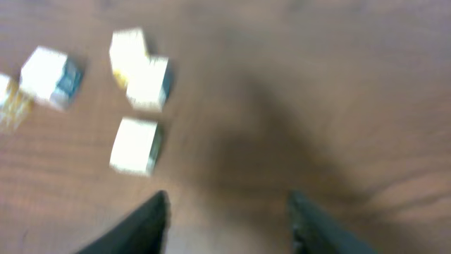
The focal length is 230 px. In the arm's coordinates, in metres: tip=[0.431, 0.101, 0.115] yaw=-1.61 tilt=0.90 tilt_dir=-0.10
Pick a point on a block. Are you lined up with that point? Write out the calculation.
Block: pixel (137, 144)
Spot straight below the gripper: (213, 226)
Gap right in the image ≈ -0.068 m
Gap up in the image ≈ 0.062 m
Image right, in the arm's axes = (cos(yaw), sin(yaw)) = (cos(-1.61), sin(-1.61)) = (-0.039, -0.999)
Image up, in the arm's axes = (-sin(yaw), cos(yaw)) = (0.999, -0.039)
Move = gap right · image right + gap up · image up = -0.068 · (-0.039, -0.999) + 0.062 · (0.999, -0.039) = (0.065, 0.066) m
New position = tip + move = (0.431, 0.101) + (0.065, 0.066) = (0.496, 0.167) m
Length of the move = √(0.065² + 0.066²) = 0.093 m
Lined up (within 0.02 m)? 0.093 ≥ 0.02, so no
